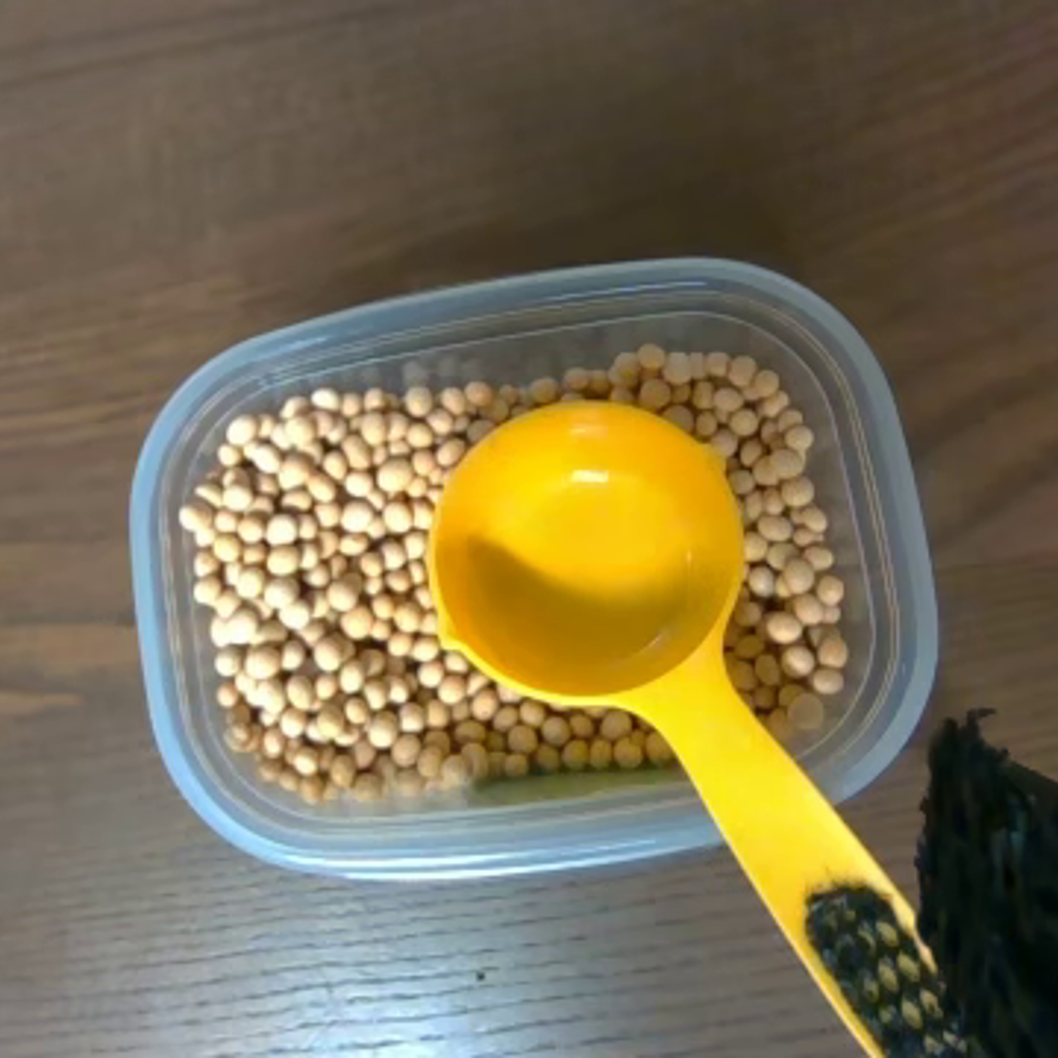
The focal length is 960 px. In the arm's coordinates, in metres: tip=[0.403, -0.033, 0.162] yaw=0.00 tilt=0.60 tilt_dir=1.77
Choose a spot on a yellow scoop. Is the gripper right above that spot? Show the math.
Yellow scoop: pixel (586, 571)
Where the gripper would land: (484, 769)
Gap right in the picture ≈ 0.023 m
Gap up in the picture ≈ 0.043 m
Picture right, in the arm's axes = (cos(yaw), sin(yaw)) = (cos(0.00), sin(0.00)) = (1.000, 0.000)
Picture up, in the arm's axes = (-sin(yaw), cos(yaw)) = (0.000, 1.000)
Move = gap right · picture right + gap up · picture up = 0.023 · (1.000, 0.000) + 0.043 · (0.000, 1.000) = (0.023, 0.043) m
Target = tip + move = (0.403, -0.033) + (0.023, 0.043) = (0.426, 0.010) m
Length of the move = √(0.023² + 0.043²) = 0.049 m
Lined up (within 0.02 m)? 0.049 ≥ 0.02, so no
